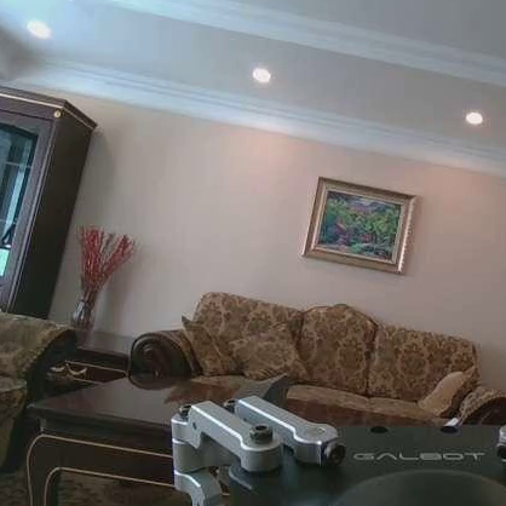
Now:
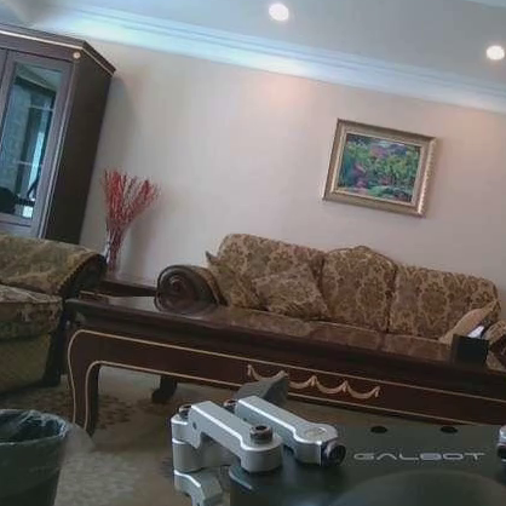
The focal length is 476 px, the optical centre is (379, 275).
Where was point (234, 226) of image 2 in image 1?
[212, 285]
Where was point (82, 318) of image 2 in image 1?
[44, 423]
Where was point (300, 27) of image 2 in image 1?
[283, 88]
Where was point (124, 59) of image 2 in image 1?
[105, 115]
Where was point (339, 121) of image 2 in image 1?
[320, 179]
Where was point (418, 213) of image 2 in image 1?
[398, 271]
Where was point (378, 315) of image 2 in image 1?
[357, 377]
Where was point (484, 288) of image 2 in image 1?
[464, 349]
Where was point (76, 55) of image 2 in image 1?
[57, 113]
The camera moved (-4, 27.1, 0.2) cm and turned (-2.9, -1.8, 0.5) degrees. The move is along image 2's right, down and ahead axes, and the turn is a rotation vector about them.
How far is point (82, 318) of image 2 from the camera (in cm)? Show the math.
In image 1: (44, 423)
Lens distortion: too large to triangulate
Depth ~ 160.6 cm
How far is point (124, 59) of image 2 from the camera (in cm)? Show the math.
In image 1: (105, 115)
Lens distortion: small
With the camera's turn undone = (105, 115) rotated by (2.9, 1.8, -0.5) degrees = (118, 93)
Shift in y = 93 - 59 = 34 px
Pixels from centre = 93 - 275 = -182 px
Depth = (focal length * move down - pixels from centre * move ahead) / shift = (476 * 27.1 - (-182) * 0.2) / 34 = (12899.6 - (-36.4)) / 34 = 12936 / 34 = 380.5 cm
